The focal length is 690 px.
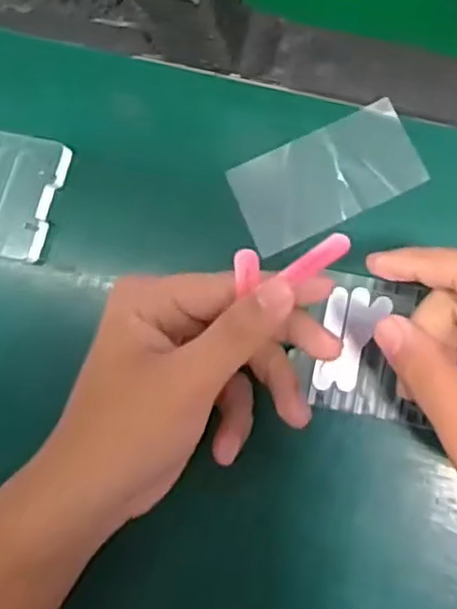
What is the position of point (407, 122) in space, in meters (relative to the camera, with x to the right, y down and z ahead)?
(0.102, -0.103, 0.376)

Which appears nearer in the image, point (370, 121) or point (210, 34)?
point (210, 34)

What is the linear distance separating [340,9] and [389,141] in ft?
0.377

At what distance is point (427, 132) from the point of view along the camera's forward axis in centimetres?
37.4

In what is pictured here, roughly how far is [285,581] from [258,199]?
0.628ft

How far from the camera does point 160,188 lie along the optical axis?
0.415 m

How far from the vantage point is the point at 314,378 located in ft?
1.207

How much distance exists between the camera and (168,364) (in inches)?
12.04

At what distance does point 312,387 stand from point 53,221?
0.172 metres

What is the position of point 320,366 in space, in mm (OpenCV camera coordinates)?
(49, 29, 367)

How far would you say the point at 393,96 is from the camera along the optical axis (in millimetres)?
379

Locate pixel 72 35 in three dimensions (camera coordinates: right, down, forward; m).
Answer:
(-0.096, -0.164, 0.416)

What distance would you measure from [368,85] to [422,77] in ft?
0.108

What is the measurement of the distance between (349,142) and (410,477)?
0.585 feet

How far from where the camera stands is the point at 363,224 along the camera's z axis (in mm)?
382

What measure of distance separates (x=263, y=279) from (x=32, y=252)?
0.516 ft

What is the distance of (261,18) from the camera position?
15.67 inches

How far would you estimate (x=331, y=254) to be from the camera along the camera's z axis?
29.6cm

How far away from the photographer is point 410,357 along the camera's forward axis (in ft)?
0.902
